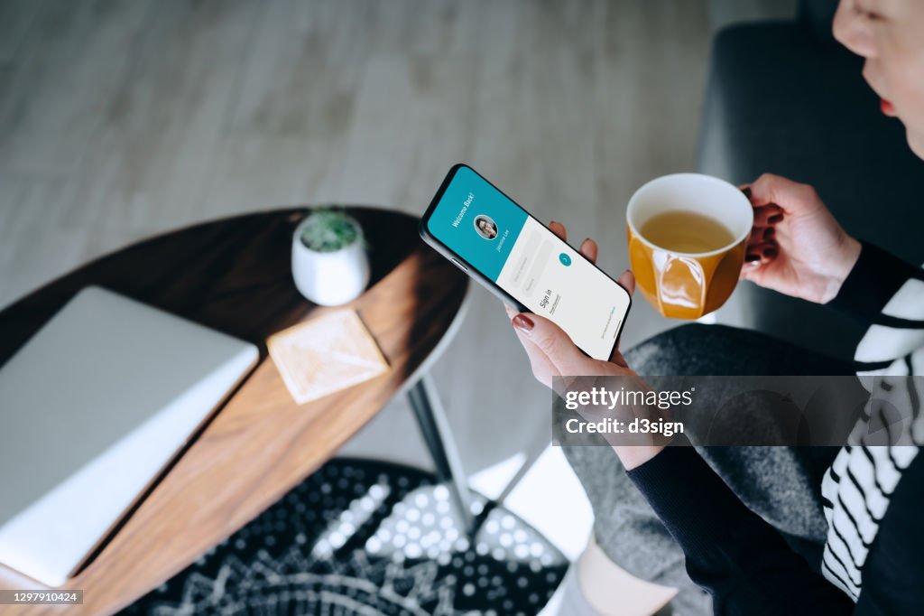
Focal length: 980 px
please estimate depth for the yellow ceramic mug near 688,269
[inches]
Estimated at 24.2in.

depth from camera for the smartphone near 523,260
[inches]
Roughly 25.7in from the viewpoint.

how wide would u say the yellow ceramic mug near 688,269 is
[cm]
Somewhere near 9.6cm.

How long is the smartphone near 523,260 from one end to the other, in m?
Maybe 0.152m.

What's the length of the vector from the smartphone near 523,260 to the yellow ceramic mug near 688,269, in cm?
roughly 10.9cm

